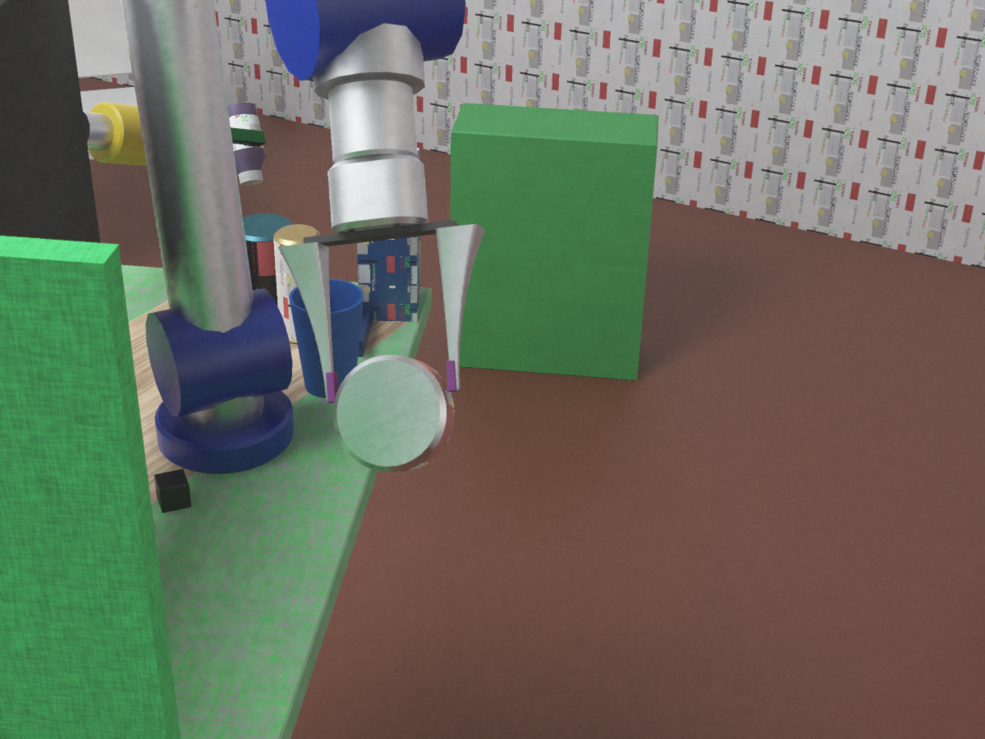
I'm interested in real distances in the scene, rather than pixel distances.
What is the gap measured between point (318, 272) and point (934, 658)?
1.90 m

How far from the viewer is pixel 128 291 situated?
1.76 metres

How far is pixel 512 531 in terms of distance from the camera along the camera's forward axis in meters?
2.88

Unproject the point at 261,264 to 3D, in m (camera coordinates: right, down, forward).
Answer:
(-0.273, -0.123, 1.664)

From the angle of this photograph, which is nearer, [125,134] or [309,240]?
[309,240]

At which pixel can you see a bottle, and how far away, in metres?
[243, 153], 1.815 metres

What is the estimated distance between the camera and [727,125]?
13.501 feet

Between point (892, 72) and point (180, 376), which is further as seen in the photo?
point (892, 72)

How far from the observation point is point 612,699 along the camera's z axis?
2.47 metres

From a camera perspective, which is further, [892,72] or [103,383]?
[892,72]

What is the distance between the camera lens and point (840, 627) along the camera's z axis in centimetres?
264.5

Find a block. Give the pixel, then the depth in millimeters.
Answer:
(172, 490), 1360 millimeters

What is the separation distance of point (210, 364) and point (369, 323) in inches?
13.11

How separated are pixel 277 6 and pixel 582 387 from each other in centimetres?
235.8

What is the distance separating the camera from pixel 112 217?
412.8cm

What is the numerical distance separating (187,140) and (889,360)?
2548mm

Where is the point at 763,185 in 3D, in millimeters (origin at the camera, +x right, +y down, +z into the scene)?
(798, -540, 4151)

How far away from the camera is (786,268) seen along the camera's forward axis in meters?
3.93

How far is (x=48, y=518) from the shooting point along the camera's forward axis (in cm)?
71.3
